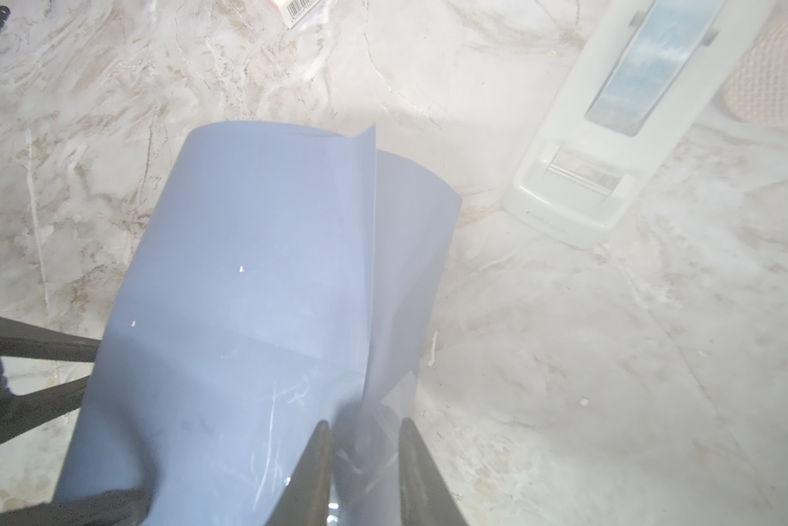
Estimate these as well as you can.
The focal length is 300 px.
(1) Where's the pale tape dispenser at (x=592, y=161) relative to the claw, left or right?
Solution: right
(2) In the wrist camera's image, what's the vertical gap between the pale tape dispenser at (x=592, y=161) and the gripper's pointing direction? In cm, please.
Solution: up 6.7
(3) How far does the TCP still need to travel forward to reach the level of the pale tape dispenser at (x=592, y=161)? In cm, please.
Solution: 6.8
